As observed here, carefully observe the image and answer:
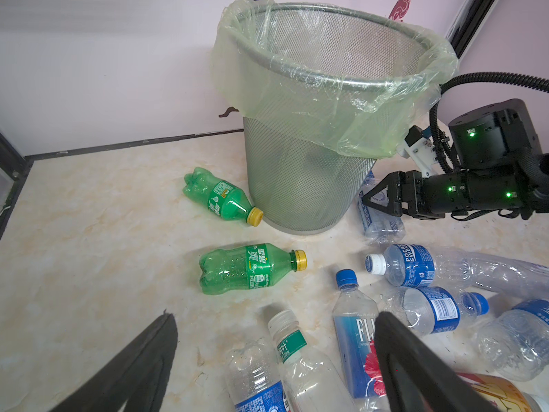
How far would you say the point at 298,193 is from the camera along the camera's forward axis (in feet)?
1.16

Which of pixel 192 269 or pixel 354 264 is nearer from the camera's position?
pixel 192 269

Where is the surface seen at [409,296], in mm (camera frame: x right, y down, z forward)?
(193, 120, 335)

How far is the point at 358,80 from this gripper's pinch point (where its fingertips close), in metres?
0.20

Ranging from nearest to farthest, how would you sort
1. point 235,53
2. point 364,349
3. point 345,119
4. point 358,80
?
point 358,80, point 345,119, point 235,53, point 364,349

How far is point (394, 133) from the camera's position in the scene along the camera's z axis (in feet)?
0.84

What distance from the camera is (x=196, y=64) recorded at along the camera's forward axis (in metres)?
0.51

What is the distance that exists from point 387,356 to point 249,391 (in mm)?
221

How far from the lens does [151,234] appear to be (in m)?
0.41

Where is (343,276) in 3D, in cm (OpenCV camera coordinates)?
(10.4, 9.9, 35.4)

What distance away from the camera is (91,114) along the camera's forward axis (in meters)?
0.50

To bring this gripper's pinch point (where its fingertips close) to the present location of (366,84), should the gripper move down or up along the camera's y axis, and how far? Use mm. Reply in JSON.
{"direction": "up", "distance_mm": 149}

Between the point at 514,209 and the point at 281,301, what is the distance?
324mm

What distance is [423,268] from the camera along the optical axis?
0.36 metres

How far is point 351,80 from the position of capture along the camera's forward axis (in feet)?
0.66

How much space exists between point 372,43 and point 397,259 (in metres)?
0.33

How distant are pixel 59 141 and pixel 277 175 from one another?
1.746ft

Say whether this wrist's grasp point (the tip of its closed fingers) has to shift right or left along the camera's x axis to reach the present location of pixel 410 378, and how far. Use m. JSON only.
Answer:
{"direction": "right", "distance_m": 0.045}

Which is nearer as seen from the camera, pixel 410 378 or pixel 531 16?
pixel 410 378

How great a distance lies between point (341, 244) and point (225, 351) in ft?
0.83

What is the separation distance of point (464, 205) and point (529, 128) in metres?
0.10

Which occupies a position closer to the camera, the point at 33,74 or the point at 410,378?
the point at 410,378

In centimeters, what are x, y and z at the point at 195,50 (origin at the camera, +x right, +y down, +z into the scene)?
(-17.3, -31.8, 48.8)

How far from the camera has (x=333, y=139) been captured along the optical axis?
0.25 meters

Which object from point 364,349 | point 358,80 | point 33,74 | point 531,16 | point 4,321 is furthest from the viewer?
point 531,16

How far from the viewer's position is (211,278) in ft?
1.07

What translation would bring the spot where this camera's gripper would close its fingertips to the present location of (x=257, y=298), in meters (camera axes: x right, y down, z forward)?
(-0.026, 0.087, 0.269)
